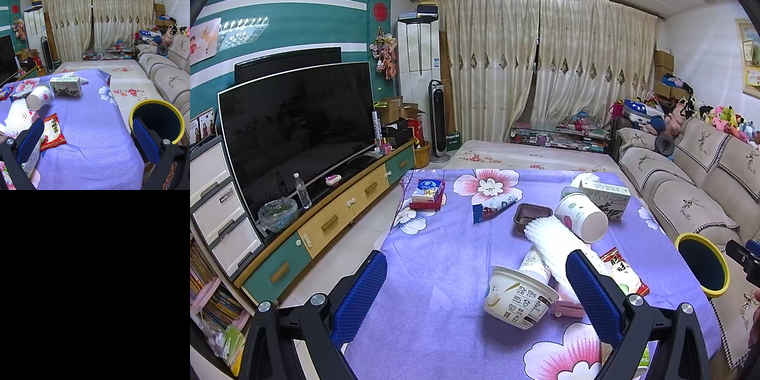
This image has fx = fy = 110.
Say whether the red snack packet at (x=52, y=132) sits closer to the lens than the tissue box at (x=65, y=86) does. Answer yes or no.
Yes

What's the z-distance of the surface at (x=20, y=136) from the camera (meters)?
It's about 0.07m away.

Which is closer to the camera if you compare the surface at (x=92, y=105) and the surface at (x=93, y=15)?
The surface at (x=92, y=105), I think.

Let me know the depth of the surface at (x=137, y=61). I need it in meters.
That's 2.16m.

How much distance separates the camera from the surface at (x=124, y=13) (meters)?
About 2.05m.

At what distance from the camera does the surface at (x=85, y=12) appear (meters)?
Close to 2.12m.

